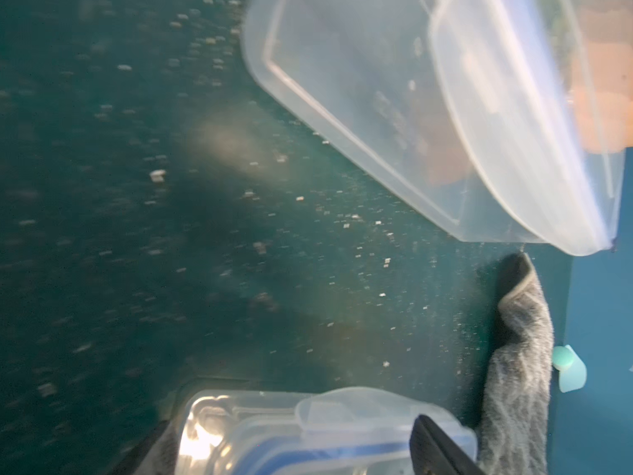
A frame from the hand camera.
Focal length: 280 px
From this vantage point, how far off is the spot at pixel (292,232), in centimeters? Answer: 13.1
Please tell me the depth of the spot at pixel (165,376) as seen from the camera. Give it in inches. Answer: 3.7
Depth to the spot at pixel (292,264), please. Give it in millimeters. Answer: 131
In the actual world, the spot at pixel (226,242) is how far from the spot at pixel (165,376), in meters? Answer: 0.051
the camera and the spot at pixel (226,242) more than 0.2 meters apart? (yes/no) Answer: no
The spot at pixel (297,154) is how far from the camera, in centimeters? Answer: 13.4
